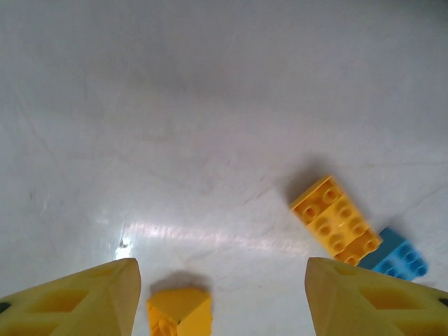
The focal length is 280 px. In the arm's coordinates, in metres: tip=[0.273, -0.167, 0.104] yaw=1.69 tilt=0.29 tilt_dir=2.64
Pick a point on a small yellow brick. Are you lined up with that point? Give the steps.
Small yellow brick: pixel (178, 314)
Going straight down, the gripper lands at: (198, 195)
Gap right in the picture ~ -0.015 m
Gap up in the picture ~ -0.069 m
Picture right, in the arm's axes = (cos(yaw), sin(yaw)) = (cos(1.69), sin(1.69)) = (-0.119, 0.993)
Picture up, in the arm's axes = (-sin(yaw), cos(yaw)) = (-0.993, -0.119)
Move = gap right * picture right + gap up * picture up = -0.015 * (-0.119, 0.993) + (-0.069) * (-0.993, -0.119) = (0.070, -0.007) m
Target = tip + move = (0.273, -0.167) + (0.070, -0.007) = (0.343, -0.174) m
Distance to move = sqrt(0.070**2 + (-0.007)**2) = 0.070 m
Lined up (within 0.02 m)? 0.070 >= 0.02, so no
